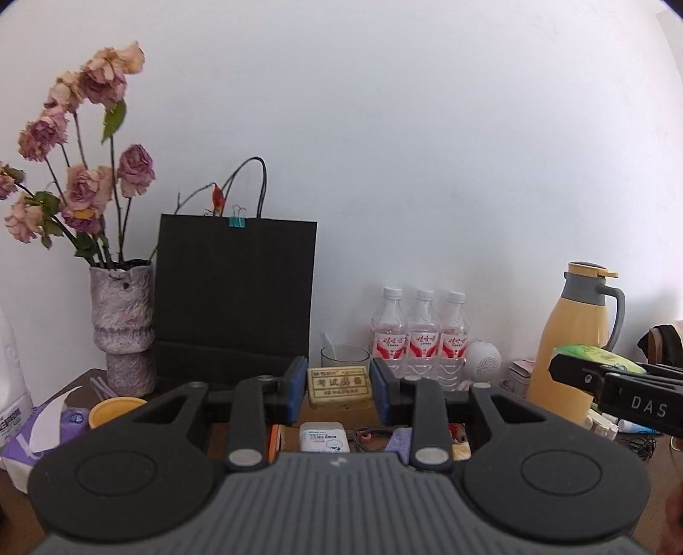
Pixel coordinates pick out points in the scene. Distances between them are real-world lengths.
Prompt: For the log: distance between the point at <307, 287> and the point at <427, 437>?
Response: Roughly 39.7 cm.

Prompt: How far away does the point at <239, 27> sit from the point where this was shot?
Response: Depth: 47.5 cm.

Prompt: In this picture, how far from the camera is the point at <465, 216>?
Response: It's about 58.3 cm away.

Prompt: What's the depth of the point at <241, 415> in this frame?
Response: Estimated at 7.7 cm.

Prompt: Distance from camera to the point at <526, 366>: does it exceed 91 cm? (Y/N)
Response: N

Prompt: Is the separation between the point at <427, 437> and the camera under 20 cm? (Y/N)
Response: Y

